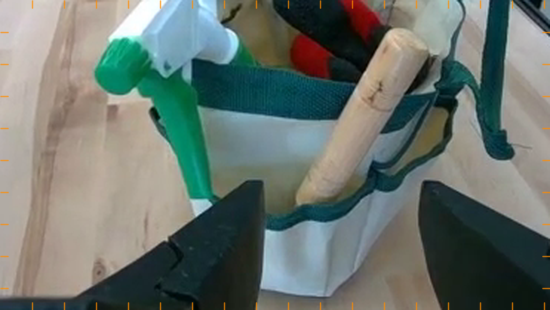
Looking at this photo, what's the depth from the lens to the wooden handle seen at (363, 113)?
It's roughly 18.0 centimeters from the lens.
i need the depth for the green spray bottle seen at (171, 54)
The green spray bottle seen at (171, 54) sits about 16.8 centimeters away.
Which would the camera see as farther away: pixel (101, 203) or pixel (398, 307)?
Pixel (101, 203) sits farther back.
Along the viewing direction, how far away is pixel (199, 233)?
8.0 centimeters.
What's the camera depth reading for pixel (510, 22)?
Roughly 50.9 centimeters.
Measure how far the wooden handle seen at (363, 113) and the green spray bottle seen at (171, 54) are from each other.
That's roughly 7.4 centimeters.
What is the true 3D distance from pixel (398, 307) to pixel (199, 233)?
Roughly 24.0 centimeters in a straight line.
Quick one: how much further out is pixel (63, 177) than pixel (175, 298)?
Pixel (63, 177) is farther by 29.3 centimeters.
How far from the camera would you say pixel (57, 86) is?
It's about 42.0 centimeters away.
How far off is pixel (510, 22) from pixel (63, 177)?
It comes to 47.1 centimeters.
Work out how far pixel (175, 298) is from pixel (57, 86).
40.7 centimeters
